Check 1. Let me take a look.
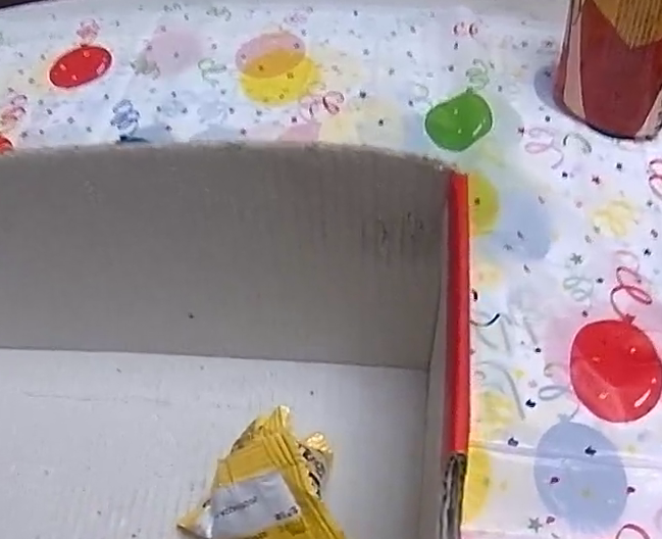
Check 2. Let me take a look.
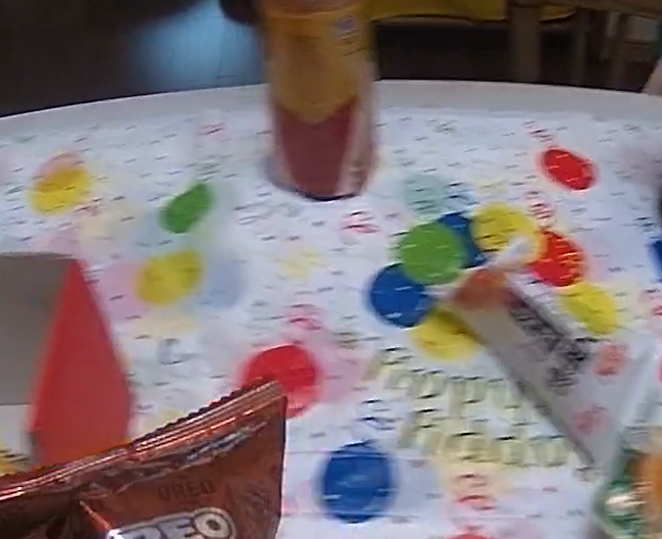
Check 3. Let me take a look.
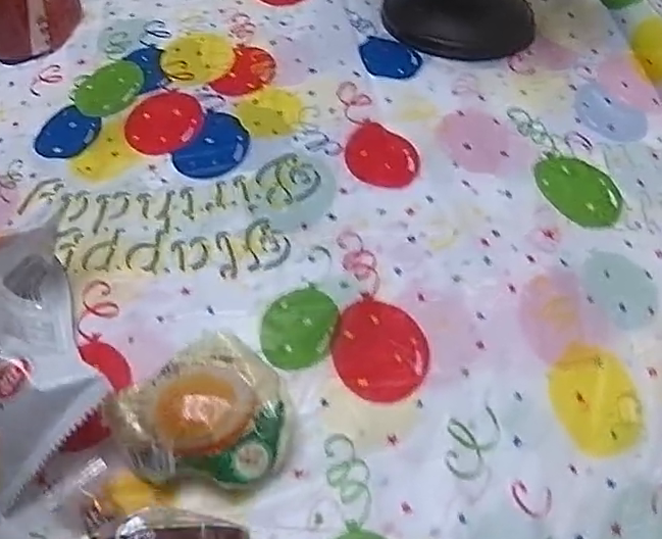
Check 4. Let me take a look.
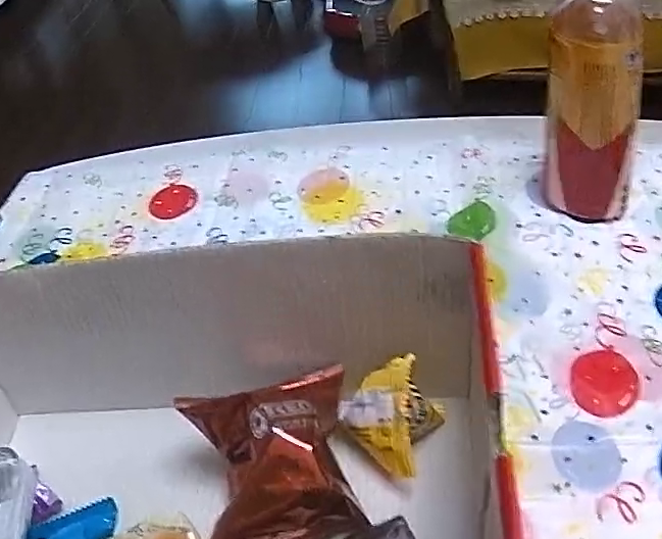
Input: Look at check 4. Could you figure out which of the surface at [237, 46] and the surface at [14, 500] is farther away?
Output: the surface at [237, 46]
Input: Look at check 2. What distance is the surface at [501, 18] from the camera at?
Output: 198.3 centimeters
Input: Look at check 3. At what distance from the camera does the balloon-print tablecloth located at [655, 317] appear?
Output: 32.2 centimeters
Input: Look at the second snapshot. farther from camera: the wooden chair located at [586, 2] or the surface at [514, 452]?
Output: the wooden chair located at [586, 2]
